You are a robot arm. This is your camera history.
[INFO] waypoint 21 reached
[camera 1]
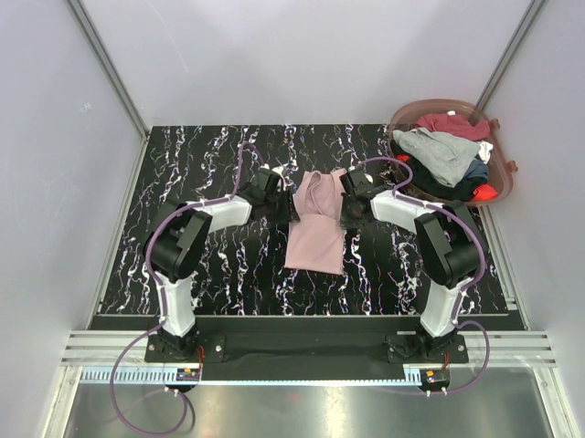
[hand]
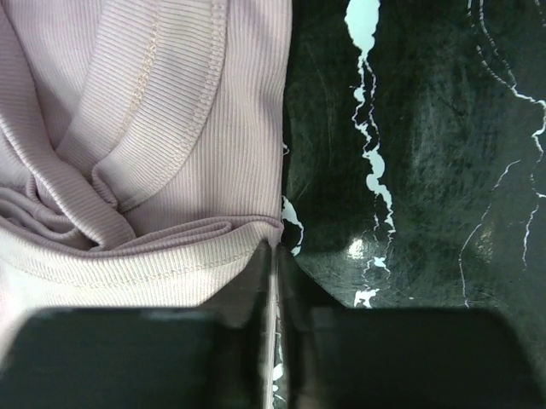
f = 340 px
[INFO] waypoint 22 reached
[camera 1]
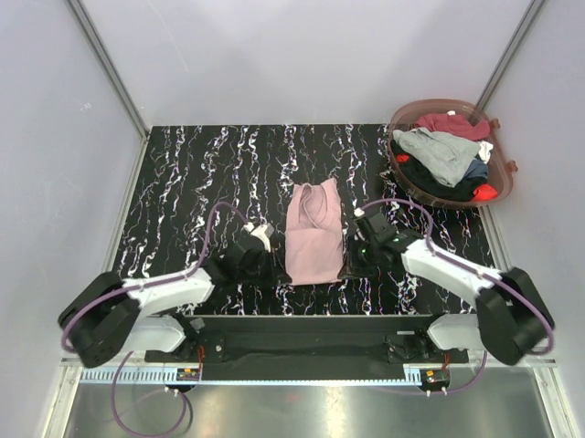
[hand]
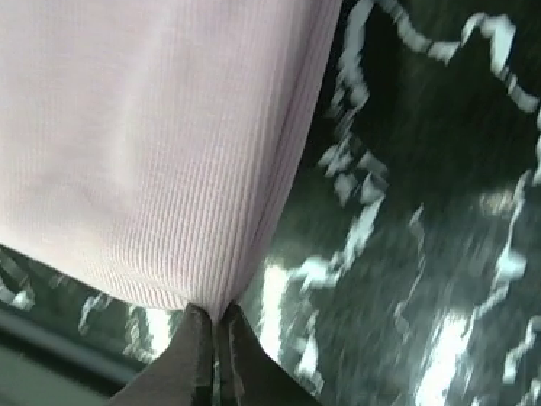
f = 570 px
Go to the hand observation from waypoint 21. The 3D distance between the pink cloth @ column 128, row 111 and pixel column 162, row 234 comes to 5.0 centimeters.
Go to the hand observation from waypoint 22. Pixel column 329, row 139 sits 15.8 centimeters from the camera.
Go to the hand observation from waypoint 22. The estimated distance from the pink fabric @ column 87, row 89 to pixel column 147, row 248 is 4.9 centimeters.
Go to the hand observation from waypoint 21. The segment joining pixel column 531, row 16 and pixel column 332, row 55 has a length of 6.1 centimeters.
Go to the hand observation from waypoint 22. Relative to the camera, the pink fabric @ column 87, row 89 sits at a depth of 15.8 centimeters.
